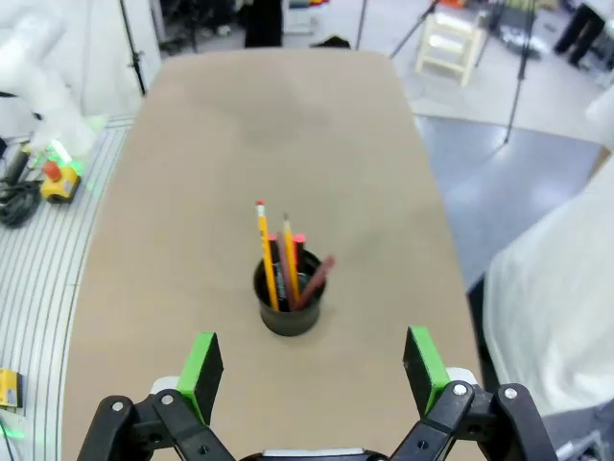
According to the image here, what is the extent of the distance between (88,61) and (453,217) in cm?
200.1

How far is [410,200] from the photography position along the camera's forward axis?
573 millimetres

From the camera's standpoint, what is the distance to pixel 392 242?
1.740 ft

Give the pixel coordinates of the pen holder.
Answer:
[287,307]

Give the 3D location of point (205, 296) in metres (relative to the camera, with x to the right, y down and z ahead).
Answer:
(-0.143, 0.082, 0.475)

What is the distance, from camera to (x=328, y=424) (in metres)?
0.393

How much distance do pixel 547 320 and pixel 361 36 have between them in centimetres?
276.7

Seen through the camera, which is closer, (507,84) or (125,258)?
(125,258)

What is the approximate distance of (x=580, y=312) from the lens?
36.0cm

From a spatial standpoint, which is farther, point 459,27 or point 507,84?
point 507,84

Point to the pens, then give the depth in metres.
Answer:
(287, 263), 0.404 metres

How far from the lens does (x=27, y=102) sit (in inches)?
23.33

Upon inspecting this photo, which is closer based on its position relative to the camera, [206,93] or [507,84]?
[206,93]

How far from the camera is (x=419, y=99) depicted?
2.198 metres

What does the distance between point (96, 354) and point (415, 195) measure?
56.9 cm

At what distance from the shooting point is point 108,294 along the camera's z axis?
467mm

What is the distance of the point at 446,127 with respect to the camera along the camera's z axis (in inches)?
82.93

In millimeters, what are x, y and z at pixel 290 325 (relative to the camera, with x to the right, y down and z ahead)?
(-21, 105, 416)

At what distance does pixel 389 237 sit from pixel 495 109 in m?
2.347
